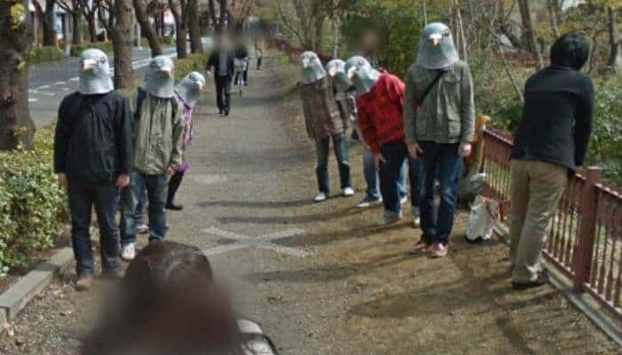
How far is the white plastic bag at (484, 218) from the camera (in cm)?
665.2
